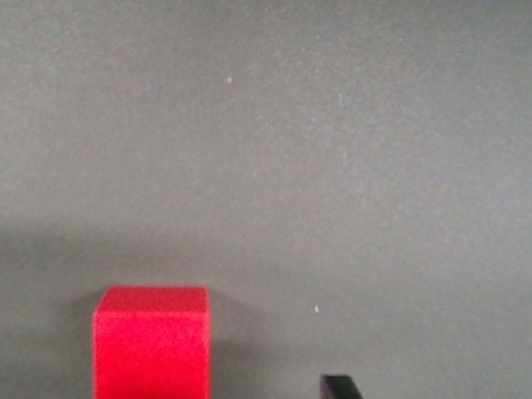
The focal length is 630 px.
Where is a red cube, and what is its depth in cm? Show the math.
Position in the image: (153, 354)
Edge pixels: (91, 355), (210, 355)
Span in pixels = 210 - 91 = 119 px
Real span ≈ 3.6 cm
Distance from the camera = focal length × real span / span in pixels = 630 × 3.6 / 119 = 19.1 cm
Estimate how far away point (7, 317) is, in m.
0.23
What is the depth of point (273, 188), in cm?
22.7
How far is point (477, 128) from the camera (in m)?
0.23
